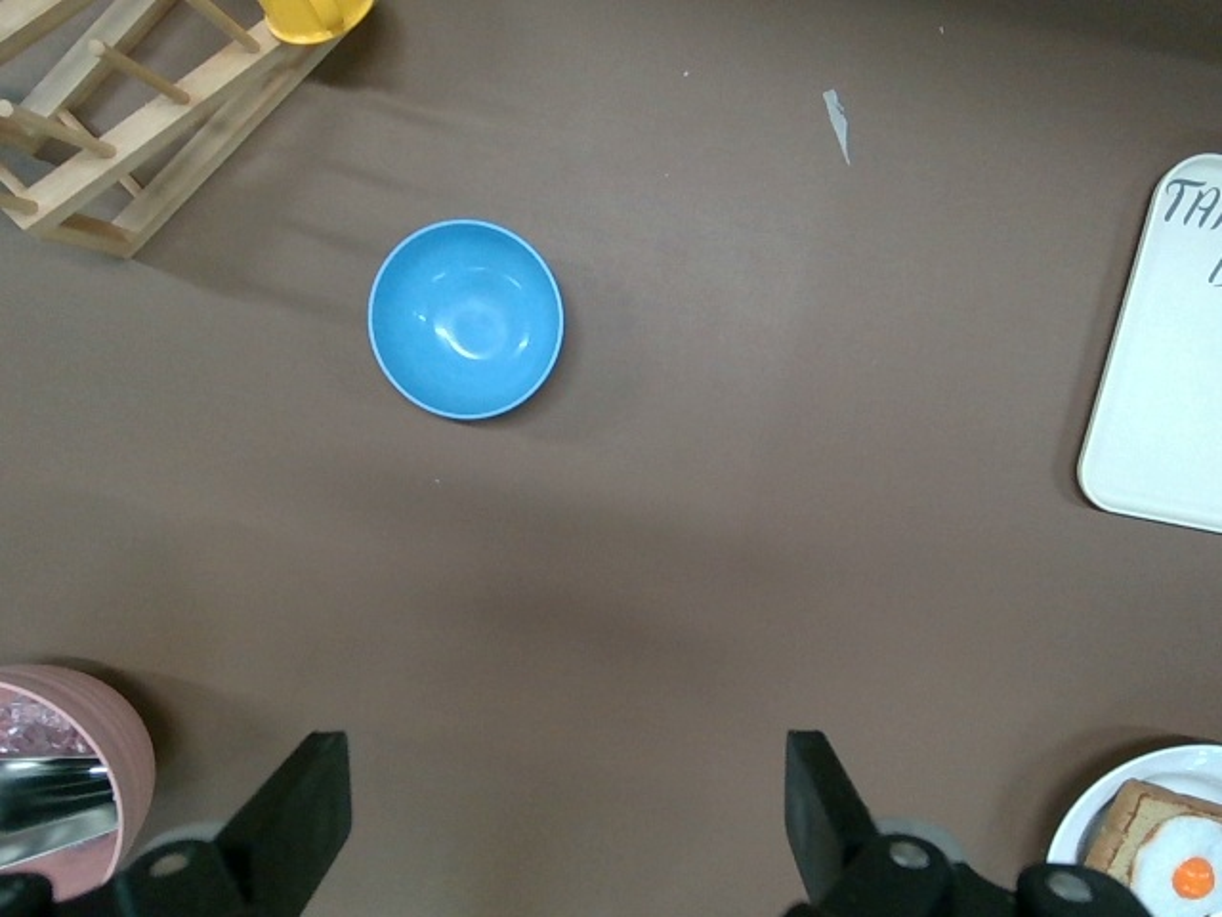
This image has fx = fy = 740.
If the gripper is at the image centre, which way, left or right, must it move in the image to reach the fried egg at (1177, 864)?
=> Right
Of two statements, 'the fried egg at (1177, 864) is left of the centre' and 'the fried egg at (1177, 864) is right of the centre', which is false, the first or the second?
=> The first
